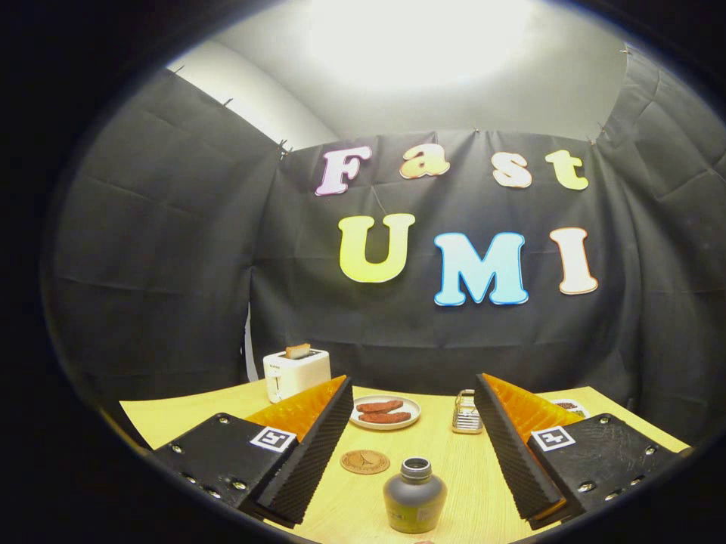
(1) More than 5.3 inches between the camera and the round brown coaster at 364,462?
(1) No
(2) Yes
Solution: (2) Yes
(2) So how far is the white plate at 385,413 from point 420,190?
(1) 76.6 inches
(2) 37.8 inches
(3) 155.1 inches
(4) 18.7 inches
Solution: (2) 37.8 inches
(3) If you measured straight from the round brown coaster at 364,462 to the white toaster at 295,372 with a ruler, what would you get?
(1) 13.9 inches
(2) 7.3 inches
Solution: (1) 13.9 inches
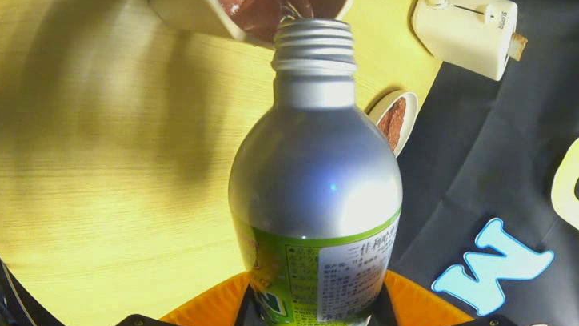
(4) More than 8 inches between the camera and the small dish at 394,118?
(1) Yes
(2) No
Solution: (1) Yes
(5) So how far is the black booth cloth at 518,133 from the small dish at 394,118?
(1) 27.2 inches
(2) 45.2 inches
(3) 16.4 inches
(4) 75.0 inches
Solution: (3) 16.4 inches
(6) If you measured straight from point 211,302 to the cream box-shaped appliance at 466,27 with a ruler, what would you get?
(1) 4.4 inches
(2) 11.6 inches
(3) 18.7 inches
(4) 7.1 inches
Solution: (3) 18.7 inches
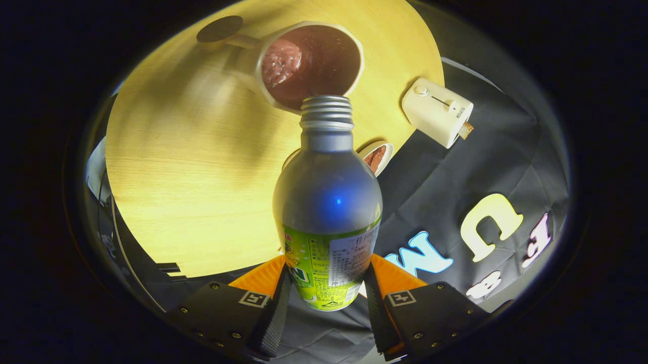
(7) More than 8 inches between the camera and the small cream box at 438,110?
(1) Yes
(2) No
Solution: (1) Yes
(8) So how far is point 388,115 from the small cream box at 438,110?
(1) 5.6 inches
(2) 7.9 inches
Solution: (1) 5.6 inches
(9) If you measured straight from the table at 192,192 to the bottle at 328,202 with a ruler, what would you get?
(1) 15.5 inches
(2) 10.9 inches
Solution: (2) 10.9 inches
